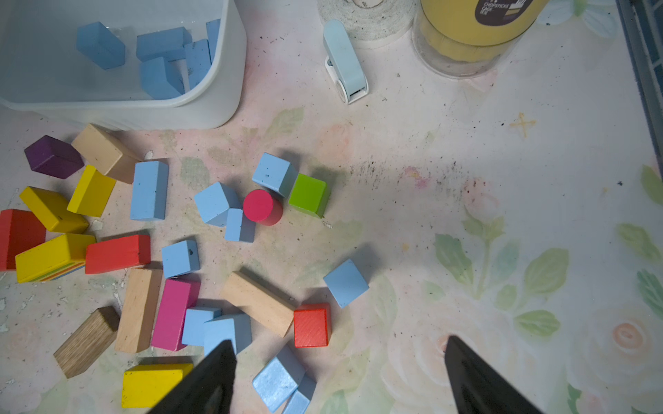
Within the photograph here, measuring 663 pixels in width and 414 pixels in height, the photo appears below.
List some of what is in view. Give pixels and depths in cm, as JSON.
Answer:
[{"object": "bench", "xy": [466, 143], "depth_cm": 24.8}]

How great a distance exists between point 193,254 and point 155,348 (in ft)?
0.320

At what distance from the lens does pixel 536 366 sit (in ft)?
0.690

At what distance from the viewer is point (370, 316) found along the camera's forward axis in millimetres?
228

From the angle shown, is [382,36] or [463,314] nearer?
[463,314]

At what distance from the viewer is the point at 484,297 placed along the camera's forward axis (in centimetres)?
22.3

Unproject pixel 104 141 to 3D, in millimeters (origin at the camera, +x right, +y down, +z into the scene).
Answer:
(-251, -74, 253)

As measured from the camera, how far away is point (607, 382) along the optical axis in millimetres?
204

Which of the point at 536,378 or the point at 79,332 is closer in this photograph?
the point at 536,378

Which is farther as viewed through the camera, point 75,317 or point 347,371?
point 75,317

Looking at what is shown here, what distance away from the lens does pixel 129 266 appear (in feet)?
0.800

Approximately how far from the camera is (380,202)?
246mm

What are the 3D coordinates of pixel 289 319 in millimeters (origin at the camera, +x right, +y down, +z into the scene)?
(-42, 93, 220)

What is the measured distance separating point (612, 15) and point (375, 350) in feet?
1.397

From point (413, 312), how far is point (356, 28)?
0.989ft

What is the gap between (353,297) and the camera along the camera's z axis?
0.204 m

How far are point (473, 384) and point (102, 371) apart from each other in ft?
1.139

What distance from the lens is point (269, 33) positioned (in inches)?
11.58
